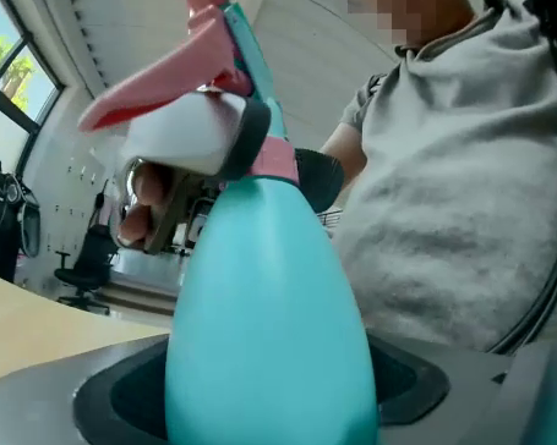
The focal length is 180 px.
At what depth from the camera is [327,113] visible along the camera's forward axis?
215.7 cm

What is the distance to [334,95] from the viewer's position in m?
1.88

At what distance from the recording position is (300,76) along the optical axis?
1716mm

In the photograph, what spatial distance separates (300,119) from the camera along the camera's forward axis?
2.36m

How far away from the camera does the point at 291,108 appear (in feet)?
7.20

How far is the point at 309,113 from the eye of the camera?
2224 mm

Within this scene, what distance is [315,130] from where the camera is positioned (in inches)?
98.97
